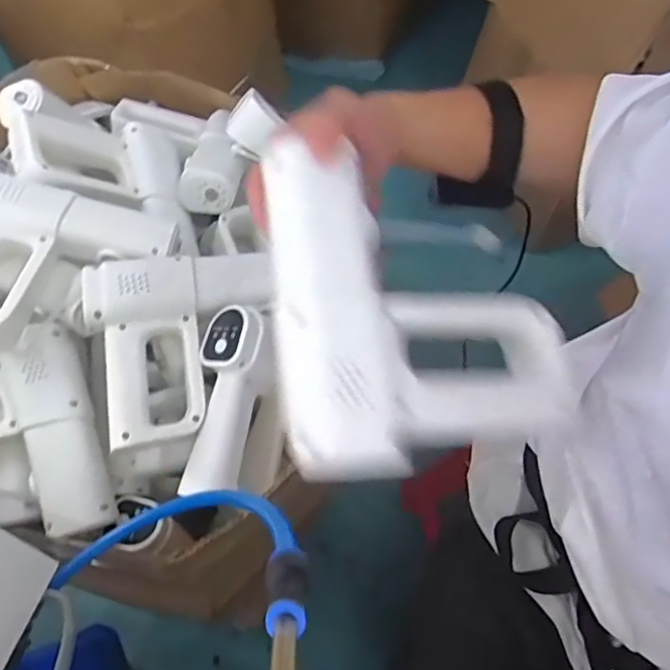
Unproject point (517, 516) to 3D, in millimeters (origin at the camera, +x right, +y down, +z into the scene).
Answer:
(163, 162, 516)

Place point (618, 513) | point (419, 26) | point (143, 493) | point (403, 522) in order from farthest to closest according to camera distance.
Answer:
1. point (419, 26)
2. point (403, 522)
3. point (143, 493)
4. point (618, 513)

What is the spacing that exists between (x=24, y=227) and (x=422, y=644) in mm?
776

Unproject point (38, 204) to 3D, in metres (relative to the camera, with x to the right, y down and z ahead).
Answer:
(-0.292, -0.129, 0.569)

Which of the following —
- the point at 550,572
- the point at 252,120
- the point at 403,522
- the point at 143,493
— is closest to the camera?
the point at 550,572

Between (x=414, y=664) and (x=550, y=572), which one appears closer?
(x=550, y=572)

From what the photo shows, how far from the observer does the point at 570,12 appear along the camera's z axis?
1.00 metres

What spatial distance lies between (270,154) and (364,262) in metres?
0.09

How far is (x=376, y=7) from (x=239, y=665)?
1.71 meters

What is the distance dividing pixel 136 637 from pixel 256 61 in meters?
1.34

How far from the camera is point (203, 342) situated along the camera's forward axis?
553 mm

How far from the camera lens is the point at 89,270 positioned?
545 millimetres

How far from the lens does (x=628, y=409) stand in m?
0.35

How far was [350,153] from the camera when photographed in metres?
0.37

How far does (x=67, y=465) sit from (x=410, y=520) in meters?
0.58

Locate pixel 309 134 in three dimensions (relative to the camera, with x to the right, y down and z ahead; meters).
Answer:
(-0.016, -0.127, 0.366)

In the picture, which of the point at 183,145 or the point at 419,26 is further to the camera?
the point at 419,26

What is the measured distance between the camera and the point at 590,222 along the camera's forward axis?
1.273 ft

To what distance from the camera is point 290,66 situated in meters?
1.63

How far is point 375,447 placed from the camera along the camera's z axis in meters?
0.34

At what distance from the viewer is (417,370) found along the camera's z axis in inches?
14.38

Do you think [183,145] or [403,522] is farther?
[403,522]

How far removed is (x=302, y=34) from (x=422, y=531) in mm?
1501
